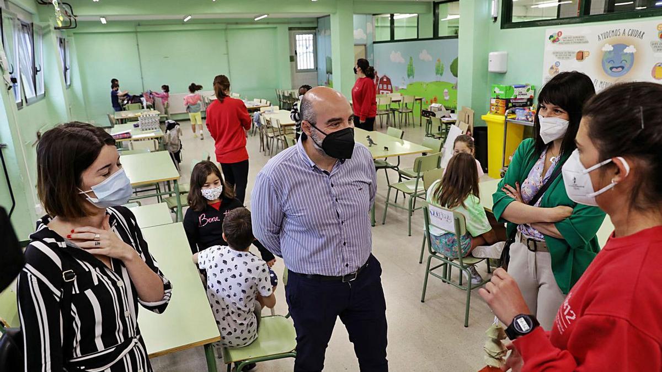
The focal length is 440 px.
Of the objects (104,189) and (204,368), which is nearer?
(104,189)

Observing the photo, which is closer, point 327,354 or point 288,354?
point 288,354

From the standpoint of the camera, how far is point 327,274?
1.91m

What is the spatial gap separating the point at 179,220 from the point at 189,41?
36.9 ft

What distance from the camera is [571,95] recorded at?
6.01 feet

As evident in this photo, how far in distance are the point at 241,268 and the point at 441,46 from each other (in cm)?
1035

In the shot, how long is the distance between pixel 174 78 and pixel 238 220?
13585mm

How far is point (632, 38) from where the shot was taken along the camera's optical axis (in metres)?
5.11

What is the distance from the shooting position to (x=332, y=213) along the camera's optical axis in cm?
192

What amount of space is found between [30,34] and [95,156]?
349 inches

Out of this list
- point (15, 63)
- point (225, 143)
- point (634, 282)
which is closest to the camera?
point (634, 282)

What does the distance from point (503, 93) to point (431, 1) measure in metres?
7.59

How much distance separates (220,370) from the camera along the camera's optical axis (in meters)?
2.80

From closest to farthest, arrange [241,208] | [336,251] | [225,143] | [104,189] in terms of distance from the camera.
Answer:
[104,189] → [336,251] → [241,208] → [225,143]

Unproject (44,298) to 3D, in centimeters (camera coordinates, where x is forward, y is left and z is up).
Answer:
(119, 78, -31)

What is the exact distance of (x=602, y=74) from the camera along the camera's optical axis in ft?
18.0

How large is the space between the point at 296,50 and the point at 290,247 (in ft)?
49.4

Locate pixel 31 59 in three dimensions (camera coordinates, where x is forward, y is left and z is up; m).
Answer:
(8.01, 5.50, 2.32)

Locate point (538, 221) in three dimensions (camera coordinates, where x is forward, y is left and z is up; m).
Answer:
(1.92, -0.92, -0.16)

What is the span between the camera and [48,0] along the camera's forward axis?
27.2 feet

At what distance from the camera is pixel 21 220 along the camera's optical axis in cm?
505

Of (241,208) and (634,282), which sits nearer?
(634,282)

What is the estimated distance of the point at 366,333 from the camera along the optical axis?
2.02 m
